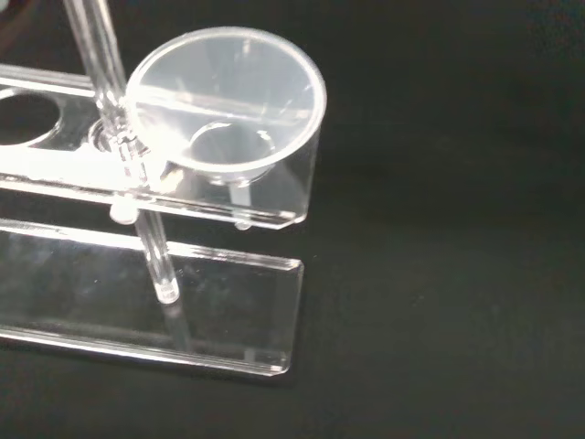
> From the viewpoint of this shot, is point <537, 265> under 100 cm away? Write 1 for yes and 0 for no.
1
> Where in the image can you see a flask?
I don't see the flask anywhere in the frame.
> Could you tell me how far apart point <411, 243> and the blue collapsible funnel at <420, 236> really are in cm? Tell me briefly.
I can't see the blue collapsible funnel here.
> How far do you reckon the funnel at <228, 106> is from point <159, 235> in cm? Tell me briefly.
It's about 11.4 cm.
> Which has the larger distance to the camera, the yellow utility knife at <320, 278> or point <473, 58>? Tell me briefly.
I can't see the yellow utility knife here.
